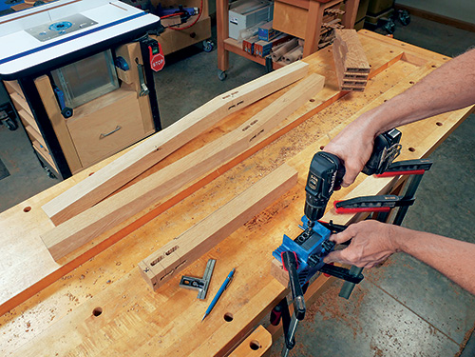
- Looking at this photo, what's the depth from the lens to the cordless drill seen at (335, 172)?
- The depth is 0.946m.
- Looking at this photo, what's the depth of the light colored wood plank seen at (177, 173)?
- The depth is 1.088m.
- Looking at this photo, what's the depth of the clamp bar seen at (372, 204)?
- The depth is 1.050m.
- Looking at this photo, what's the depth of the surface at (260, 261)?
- The depth is 0.996m.
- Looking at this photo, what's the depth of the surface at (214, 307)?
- The depth is 0.927m.
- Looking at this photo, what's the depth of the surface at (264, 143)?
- The depth is 1.255m.
